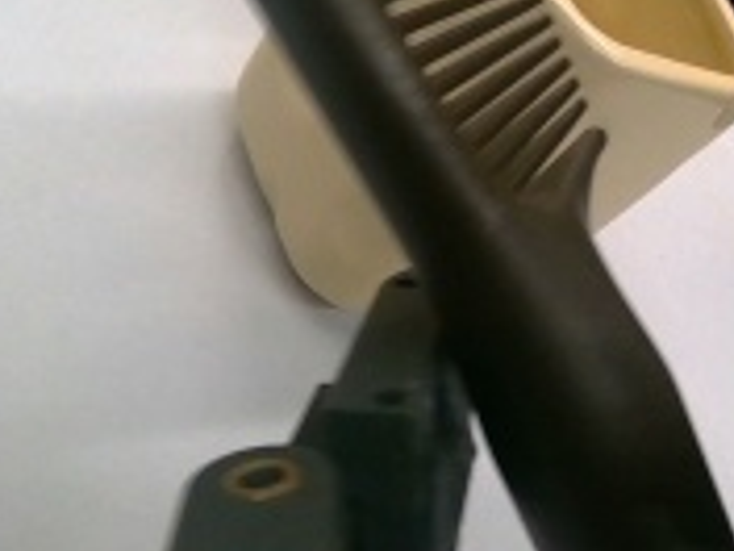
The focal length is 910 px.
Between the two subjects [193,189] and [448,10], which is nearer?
[448,10]

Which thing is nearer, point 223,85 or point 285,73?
point 285,73

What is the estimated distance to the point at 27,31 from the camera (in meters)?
0.253

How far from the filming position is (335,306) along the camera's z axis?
0.839 ft

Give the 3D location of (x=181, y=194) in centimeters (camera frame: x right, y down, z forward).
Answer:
(-4.7, -2.1, 25.0)

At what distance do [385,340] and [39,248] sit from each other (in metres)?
0.151

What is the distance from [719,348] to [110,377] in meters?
0.242

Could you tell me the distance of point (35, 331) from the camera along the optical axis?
0.687ft

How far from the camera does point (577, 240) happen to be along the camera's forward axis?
0.292ft

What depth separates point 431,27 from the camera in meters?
0.089

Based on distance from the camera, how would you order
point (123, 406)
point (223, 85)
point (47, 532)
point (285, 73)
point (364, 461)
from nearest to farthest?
1. point (364, 461)
2. point (47, 532)
3. point (123, 406)
4. point (285, 73)
5. point (223, 85)

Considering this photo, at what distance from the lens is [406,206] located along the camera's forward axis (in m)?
0.087

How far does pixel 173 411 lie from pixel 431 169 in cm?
14.5

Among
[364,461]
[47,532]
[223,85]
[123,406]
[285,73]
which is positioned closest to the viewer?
[364,461]

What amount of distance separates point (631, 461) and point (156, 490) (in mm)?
145

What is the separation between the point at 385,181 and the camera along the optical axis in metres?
0.087

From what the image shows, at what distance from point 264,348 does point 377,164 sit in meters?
0.155

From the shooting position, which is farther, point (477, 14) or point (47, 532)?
point (47, 532)

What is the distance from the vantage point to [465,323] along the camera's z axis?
8.5 cm

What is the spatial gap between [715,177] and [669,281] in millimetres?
100

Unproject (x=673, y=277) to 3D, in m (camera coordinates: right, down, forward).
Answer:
(0.127, 0.001, 0.361)

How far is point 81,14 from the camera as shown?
266 millimetres

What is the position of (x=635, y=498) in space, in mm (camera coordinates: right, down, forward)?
(24, 20, 77)
